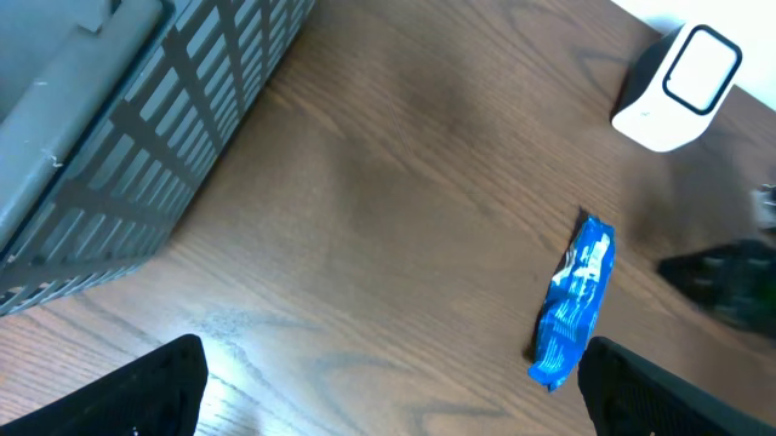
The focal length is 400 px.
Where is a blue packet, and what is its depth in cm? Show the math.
Pixel: (577, 285)
Endpoints: (545, 384), (599, 222)
Size in the image = sqrt((599 - 545)^2 + (384 - 222)^2) = 171 px
Actual size ≈ 19.4 cm
Distance from the camera = focal length * actual size / size in the image = 400 * 19.4 / 171 = 45.4 cm
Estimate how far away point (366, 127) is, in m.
0.423
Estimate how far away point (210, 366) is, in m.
0.361
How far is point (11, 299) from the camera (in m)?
0.163
